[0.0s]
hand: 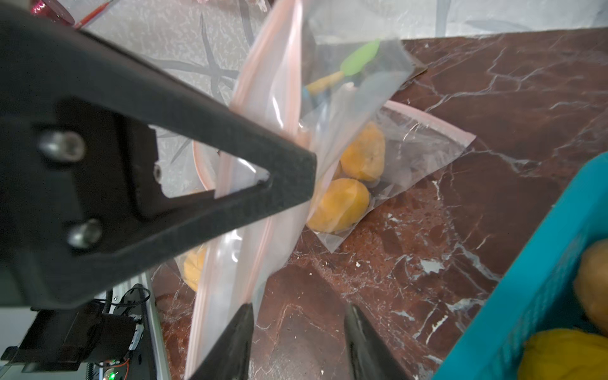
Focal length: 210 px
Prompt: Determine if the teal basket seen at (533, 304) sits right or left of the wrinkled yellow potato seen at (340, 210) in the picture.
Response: right

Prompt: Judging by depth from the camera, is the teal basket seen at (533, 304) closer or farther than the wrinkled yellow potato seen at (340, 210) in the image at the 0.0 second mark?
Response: closer

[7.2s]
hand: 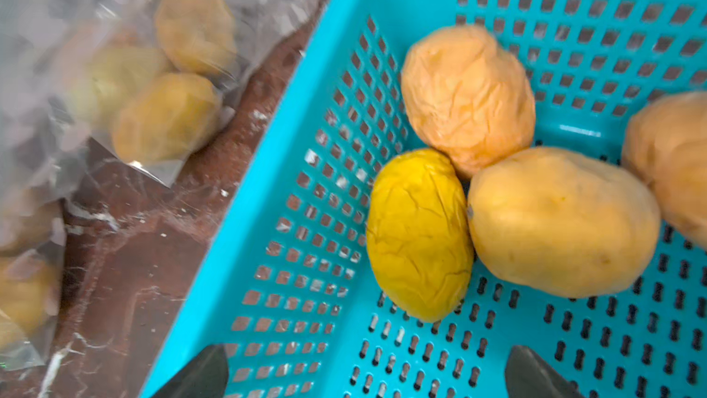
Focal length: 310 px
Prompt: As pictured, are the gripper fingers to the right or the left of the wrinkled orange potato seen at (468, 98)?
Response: left

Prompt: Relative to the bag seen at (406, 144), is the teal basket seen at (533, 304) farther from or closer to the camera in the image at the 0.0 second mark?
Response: closer

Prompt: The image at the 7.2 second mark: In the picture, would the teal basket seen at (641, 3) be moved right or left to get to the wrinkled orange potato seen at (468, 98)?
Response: left

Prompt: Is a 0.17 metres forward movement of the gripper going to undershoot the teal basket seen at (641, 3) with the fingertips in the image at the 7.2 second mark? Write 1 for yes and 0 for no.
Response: 0

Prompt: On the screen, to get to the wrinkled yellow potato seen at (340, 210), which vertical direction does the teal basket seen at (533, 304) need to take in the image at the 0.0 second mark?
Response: up

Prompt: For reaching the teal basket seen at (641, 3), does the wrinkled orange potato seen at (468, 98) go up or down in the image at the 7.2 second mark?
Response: up

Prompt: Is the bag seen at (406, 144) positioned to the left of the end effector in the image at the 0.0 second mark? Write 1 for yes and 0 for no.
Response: 0

